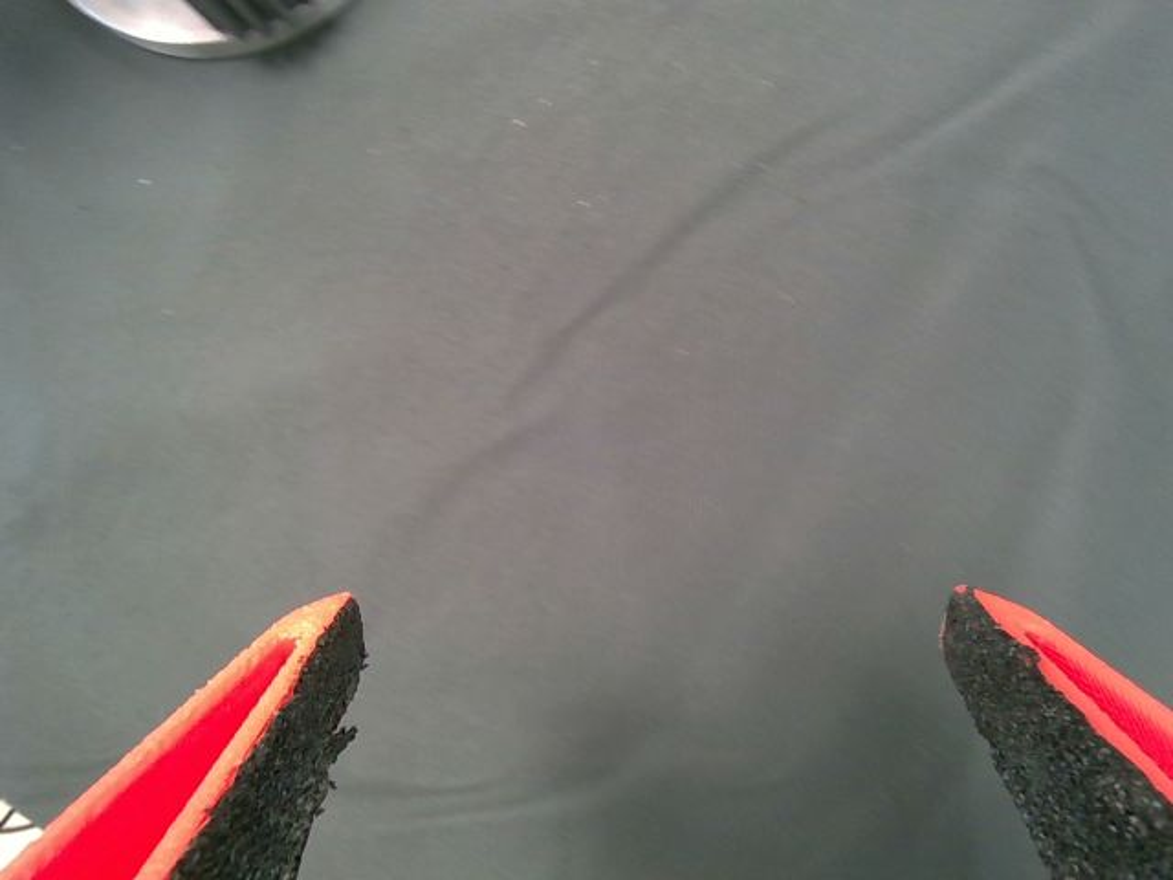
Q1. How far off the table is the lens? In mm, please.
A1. about 192mm

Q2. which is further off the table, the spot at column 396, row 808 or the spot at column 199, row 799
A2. the spot at column 199, row 799

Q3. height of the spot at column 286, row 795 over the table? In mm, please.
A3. about 120mm

